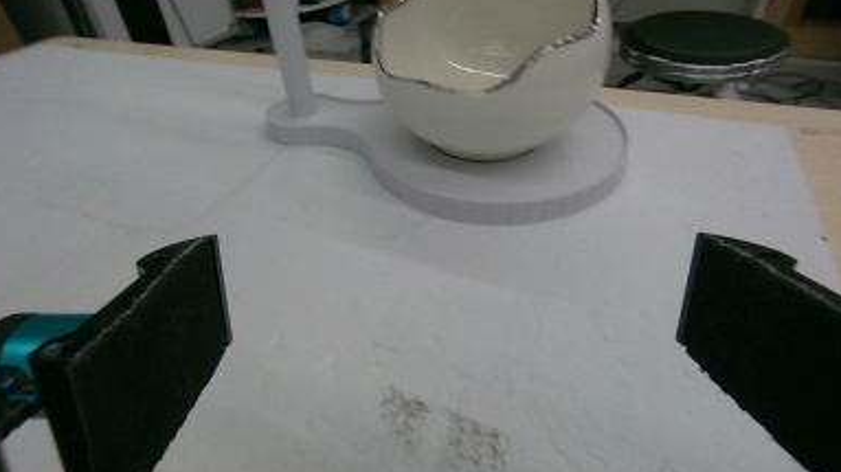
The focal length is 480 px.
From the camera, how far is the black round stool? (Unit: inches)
The black round stool lies at roughly 36.7 inches from the camera.
